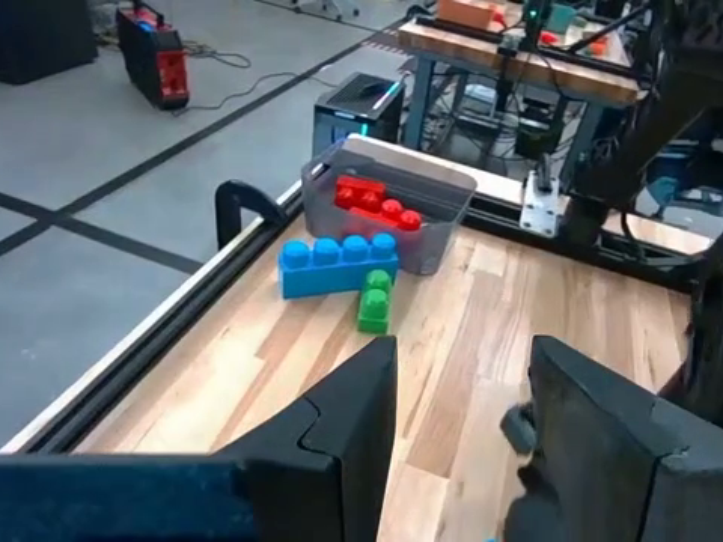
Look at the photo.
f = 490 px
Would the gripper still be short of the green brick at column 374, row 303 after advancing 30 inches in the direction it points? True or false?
false

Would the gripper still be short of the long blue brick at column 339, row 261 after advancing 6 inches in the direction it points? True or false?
true

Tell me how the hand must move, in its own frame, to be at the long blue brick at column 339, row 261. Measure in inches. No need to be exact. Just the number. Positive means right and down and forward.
(-4, 4, 16)

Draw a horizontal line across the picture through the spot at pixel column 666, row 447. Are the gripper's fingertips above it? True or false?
true

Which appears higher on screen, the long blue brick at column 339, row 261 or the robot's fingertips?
the long blue brick at column 339, row 261

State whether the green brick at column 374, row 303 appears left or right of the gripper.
left

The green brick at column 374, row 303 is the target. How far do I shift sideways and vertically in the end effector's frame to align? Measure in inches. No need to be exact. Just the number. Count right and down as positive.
(-2, 5)

